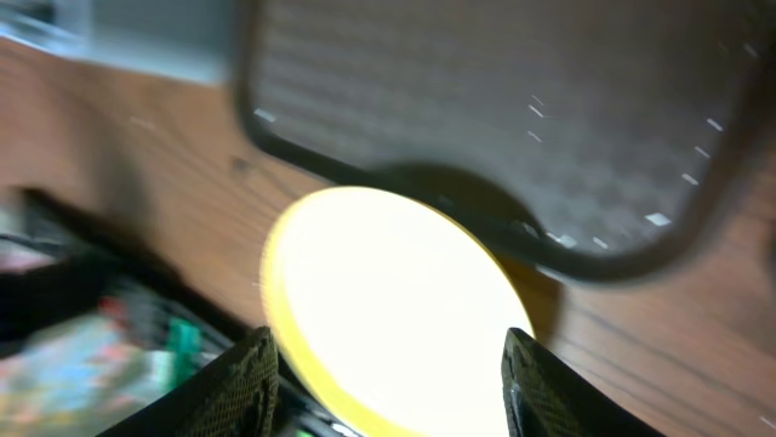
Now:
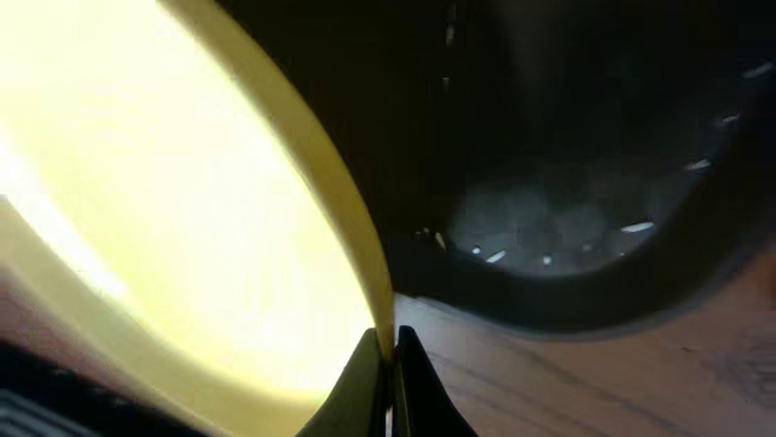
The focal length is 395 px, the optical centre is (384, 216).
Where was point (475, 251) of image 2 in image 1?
[558, 238]
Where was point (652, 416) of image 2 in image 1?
[702, 373]
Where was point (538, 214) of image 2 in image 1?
[599, 212]
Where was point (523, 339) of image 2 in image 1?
[594, 305]
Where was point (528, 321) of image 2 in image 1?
[596, 289]
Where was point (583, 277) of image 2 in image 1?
[633, 255]
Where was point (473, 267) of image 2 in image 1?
[556, 249]
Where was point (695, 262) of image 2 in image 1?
[710, 243]
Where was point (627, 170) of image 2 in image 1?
[654, 182]
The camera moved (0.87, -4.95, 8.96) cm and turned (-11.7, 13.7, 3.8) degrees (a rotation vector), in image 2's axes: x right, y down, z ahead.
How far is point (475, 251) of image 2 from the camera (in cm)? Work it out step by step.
In image 1: (558, 238)
Lens distortion: small
With the camera's turn undone = (558, 238) rotated by (11.7, -13.7, -3.8) degrees = (454, 150)
Shift in y = 150 - 251 = -101 px
Pixels from centre = 150 - 216 = -66 px
Depth = (focal length × move down - pixels from centre × move ahead) / shift = (395 × (-4.95) - (-66) × 8.96) / (-101) = (-1955.25 - (-591.36)) / (-101) = -1363.89 / (-101) = 13.5 cm
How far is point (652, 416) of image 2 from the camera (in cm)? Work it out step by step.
In image 1: (702, 373)
Lens distortion: small
With the camera's turn undone = (702, 373) rotated by (11.7, -13.7, -3.8) degrees = (564, 256)
Shift in y = 256 - 416 = -160 px
Pixels from centre = 256 - 216 = 40 px
Depth = (focal length × move down - pixels from centre × move ahead) / shift = (395 × (-4.95) - 40 × 8.96) / (-160) = (-1955.25 - 358.4) / (-160) = -2313.65 / (-160) = 14.5 cm
